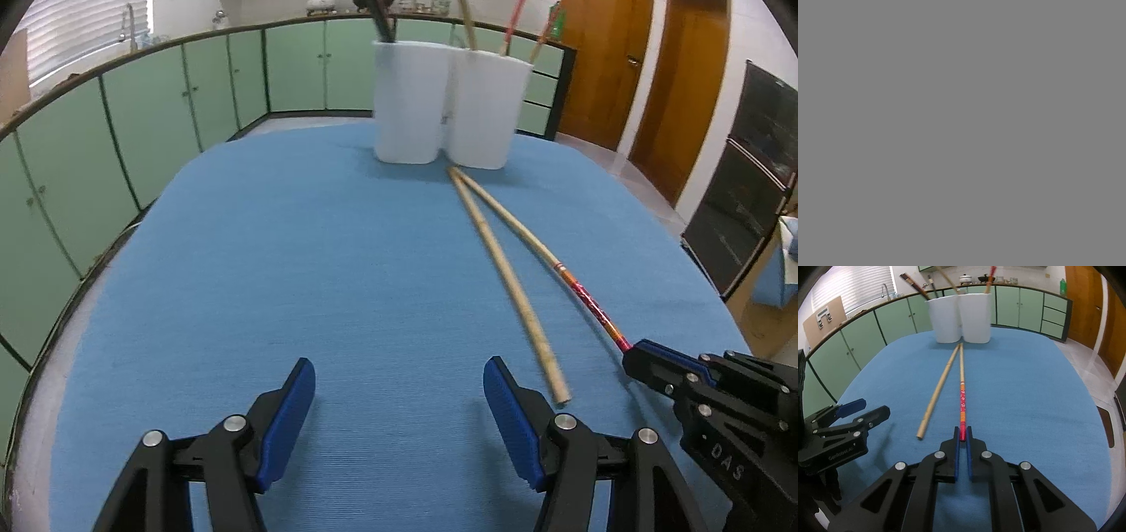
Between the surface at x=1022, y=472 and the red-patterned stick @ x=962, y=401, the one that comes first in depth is the surface at x=1022, y=472.
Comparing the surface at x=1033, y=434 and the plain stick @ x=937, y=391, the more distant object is the plain stick @ x=937, y=391.
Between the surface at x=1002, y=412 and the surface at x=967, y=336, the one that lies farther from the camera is the surface at x=967, y=336.
